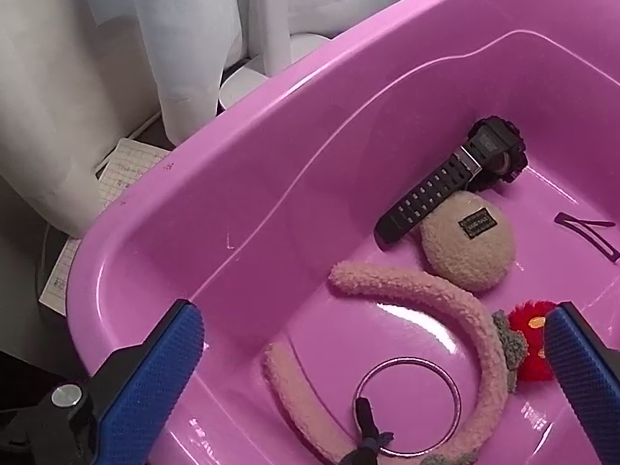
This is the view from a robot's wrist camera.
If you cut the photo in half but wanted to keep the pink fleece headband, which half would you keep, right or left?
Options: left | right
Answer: right
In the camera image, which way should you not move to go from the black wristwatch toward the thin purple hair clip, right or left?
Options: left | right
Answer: left
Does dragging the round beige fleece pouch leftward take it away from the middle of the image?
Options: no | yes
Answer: no
